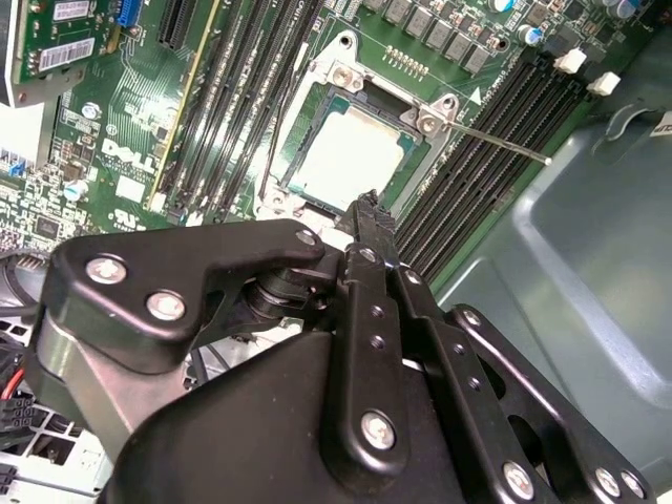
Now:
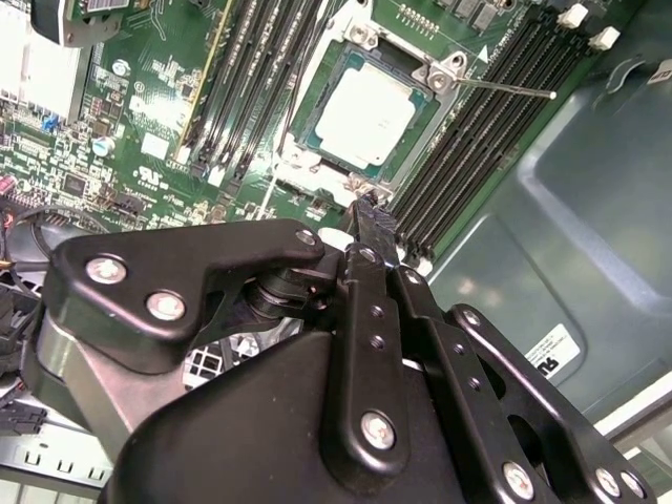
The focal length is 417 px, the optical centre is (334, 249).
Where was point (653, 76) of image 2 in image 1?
[656, 127]
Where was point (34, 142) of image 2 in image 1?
[2, 185]
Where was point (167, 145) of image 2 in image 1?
[143, 188]
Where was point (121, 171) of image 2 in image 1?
[95, 214]
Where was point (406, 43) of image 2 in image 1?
[393, 86]
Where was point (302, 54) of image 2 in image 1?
[283, 96]
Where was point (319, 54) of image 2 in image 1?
[301, 96]
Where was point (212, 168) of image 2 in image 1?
[190, 213]
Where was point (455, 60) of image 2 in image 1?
[446, 102]
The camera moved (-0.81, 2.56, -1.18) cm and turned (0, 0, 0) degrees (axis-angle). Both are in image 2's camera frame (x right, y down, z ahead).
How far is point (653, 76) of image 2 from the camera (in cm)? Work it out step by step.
Match in image 1: (656, 127)
Lens distortion: small
Corrected for the turn = (656, 127) rotated by (0, 0, 0) degrees = (656, 127)
Disparity in y = 127 - 76 = 51 px
Pixels from centre = 127 - 249 = -122 px
Depth = (focal length · move down - pixels from centre · move ahead) / disparity = (417 · 2.56 - (-122) · (-1.18)) / 51 = (1067.52 - 143.96) / 51 = 923.56 / 51 = 18.1 cm
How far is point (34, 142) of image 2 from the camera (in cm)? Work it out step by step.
Match in image 1: (2, 185)
Lens distortion: small
Corrected for the turn = (2, 185) rotated by (0, 0, 0) degrees = (2, 185)
Disparity in y = 185 - 142 = 43 px
Pixels from centre = 185 - 249 = -64 px
Depth = (focal length · move down - pixels from centre · move ahead) / disparity = (417 · 2.56 - (-64) · (-1.18)) / 43 = (1067.52 - 75.52) / 43 = 992 / 43 = 23.1 cm
